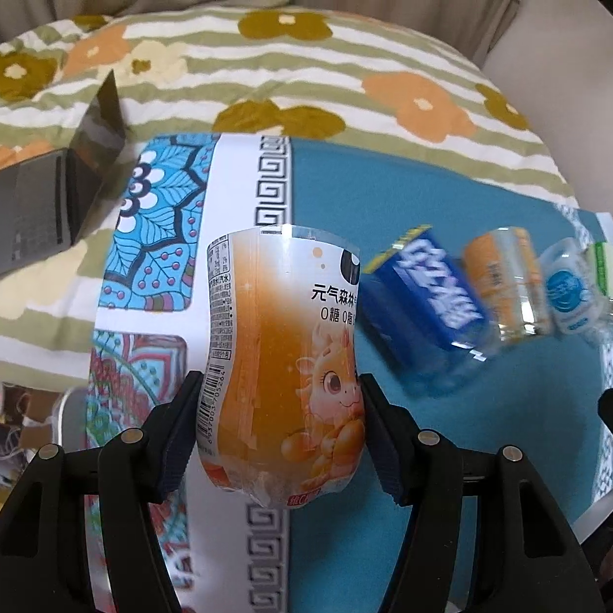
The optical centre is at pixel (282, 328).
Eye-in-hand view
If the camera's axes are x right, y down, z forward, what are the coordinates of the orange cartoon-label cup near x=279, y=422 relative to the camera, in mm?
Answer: (-1, 31, 74)
